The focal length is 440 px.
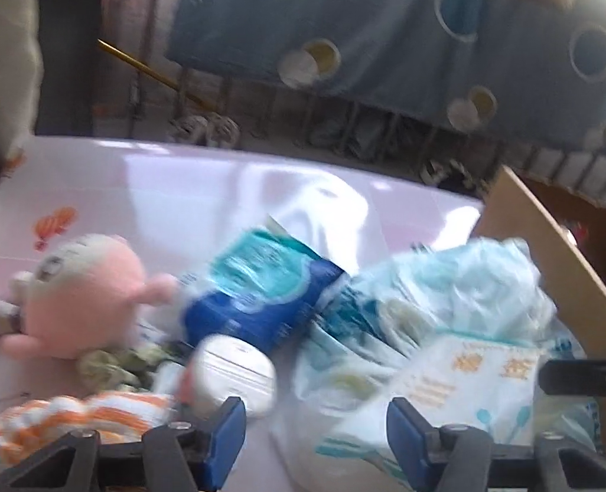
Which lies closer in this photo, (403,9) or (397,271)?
(397,271)

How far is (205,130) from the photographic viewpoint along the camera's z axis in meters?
1.360

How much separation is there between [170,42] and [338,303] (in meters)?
1.296

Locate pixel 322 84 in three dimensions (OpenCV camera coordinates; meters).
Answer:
(0.062, -0.544, 1.411)

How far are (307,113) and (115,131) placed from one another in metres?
0.672

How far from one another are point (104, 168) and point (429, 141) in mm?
1348

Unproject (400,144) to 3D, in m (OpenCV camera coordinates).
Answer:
(0.363, -0.390, 1.609)

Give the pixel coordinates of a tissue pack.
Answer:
(455, 391)

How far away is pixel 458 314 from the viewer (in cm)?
26.6

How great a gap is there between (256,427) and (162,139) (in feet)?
4.228

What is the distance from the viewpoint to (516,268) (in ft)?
0.971

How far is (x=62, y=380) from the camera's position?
26.7 cm

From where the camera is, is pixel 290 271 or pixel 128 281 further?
pixel 290 271

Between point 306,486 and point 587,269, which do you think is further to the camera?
point 587,269

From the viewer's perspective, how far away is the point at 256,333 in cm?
28.7

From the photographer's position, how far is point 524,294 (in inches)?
11.16

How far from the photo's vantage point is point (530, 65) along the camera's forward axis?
1322mm

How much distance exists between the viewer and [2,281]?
31.9 centimetres
